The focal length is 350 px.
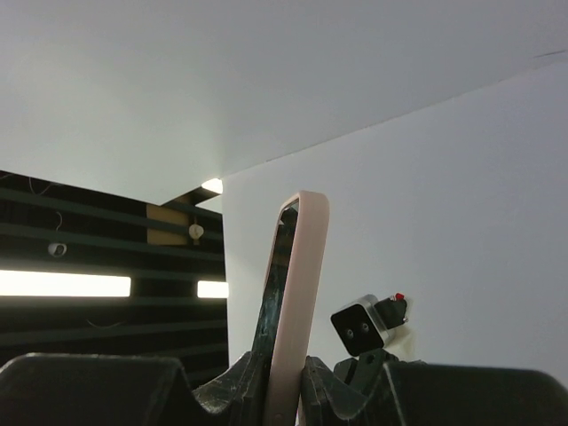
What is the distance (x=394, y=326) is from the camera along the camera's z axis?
25.2cm

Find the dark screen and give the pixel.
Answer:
[273, 311]

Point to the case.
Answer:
[301,283]
